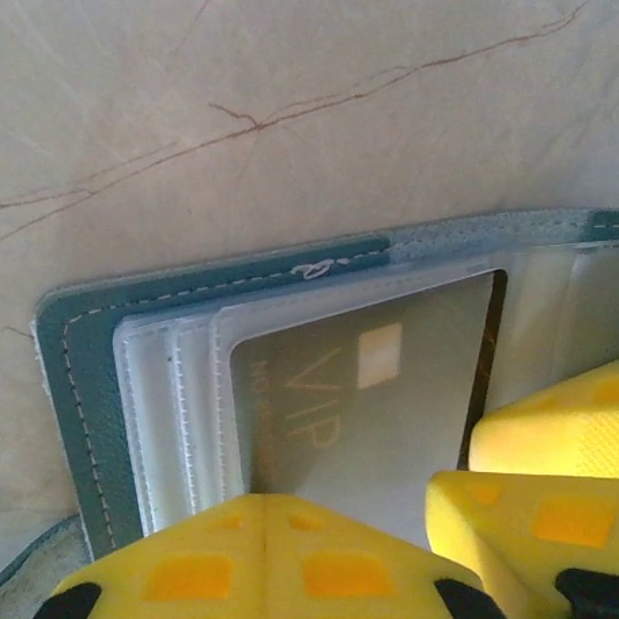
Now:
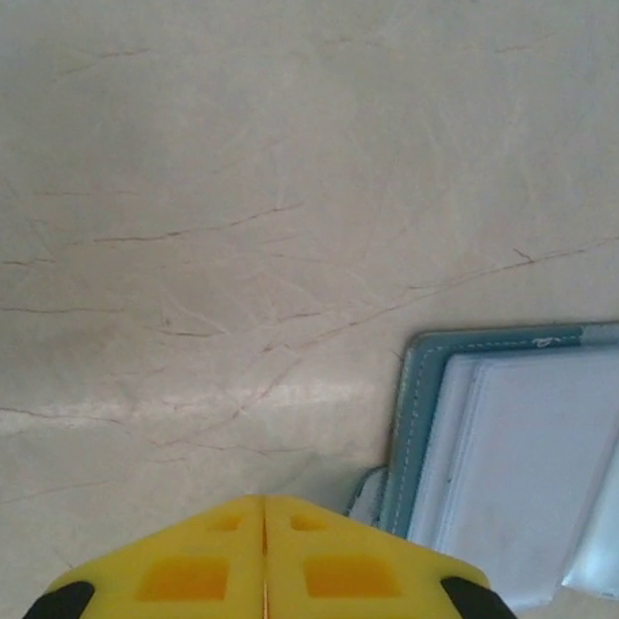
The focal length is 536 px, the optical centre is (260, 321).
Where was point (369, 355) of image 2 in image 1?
out of view
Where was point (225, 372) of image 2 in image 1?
out of view
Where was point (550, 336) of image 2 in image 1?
[327, 258]
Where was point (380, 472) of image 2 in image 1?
[75, 521]
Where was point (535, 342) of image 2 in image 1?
[298, 271]
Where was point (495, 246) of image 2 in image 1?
[167, 103]
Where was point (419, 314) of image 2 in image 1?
[42, 255]
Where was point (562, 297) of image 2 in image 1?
[345, 185]
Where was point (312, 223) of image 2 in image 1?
out of view
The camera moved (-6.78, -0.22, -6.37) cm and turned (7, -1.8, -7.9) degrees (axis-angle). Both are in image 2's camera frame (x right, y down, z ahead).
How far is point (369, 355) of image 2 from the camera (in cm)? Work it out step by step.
Same point in image 1: out of view, so can't triangulate
Estimated depth ≈ 13.8 cm
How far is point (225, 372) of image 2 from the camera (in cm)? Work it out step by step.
Same point in image 1: out of view, so can't triangulate
Estimated depth ≈ 12.7 cm
